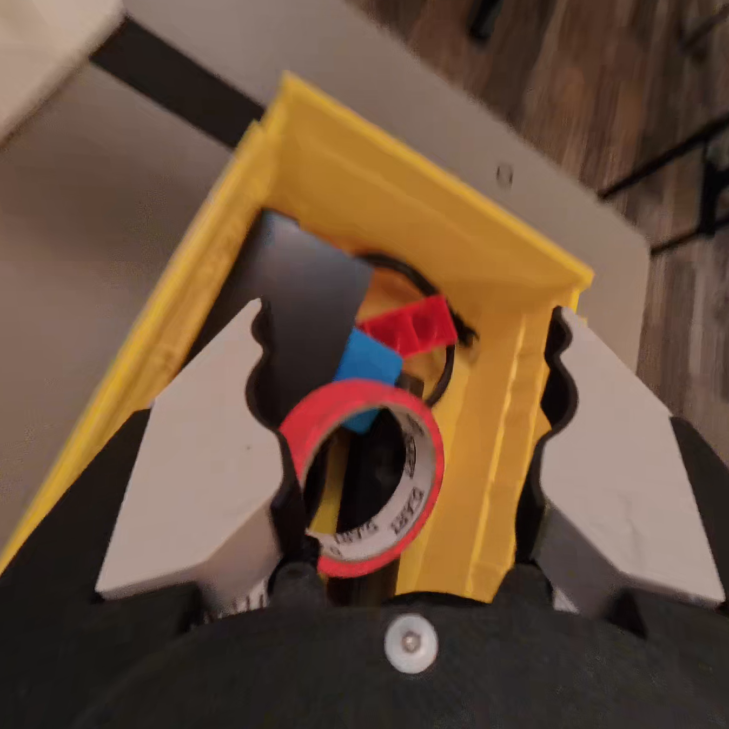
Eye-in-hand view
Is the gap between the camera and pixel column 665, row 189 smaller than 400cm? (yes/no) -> Yes.
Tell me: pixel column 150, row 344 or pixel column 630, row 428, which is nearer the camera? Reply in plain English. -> Of the two, pixel column 150, row 344 and pixel column 630, row 428, the one nearest the camera is pixel column 630, row 428.
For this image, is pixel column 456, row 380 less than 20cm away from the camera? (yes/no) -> No.
